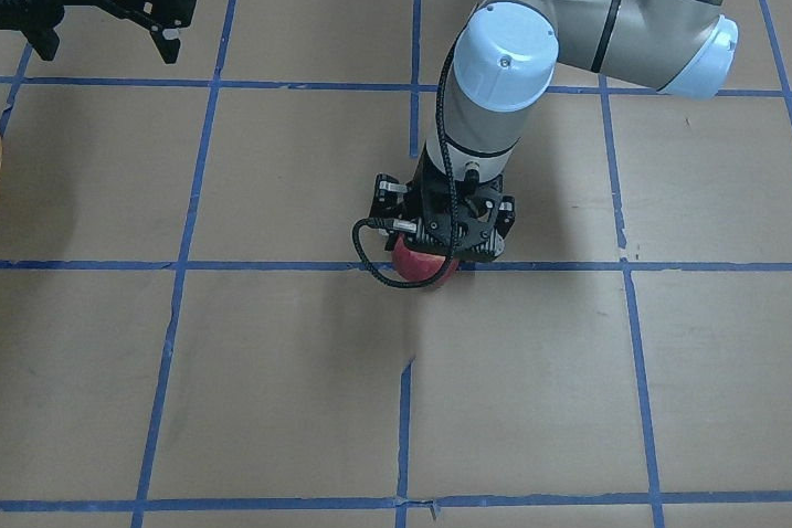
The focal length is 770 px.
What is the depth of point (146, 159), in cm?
90.3
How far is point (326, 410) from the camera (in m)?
0.771
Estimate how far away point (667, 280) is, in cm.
86.2
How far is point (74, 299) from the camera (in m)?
0.820
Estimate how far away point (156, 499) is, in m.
0.724
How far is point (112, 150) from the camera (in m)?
0.906
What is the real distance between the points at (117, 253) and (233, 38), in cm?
31.1
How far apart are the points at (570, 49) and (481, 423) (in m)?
0.388
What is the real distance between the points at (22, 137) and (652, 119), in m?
0.757
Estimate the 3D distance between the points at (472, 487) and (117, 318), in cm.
40.5
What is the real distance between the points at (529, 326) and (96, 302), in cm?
46.2
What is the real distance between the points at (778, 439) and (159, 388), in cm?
62.6
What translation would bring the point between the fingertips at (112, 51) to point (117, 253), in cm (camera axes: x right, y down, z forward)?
-11.7, 18.7, 26.2
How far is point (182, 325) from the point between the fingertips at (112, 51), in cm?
34.3
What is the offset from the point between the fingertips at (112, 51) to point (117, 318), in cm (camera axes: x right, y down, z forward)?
-10.1, 25.0, 22.7
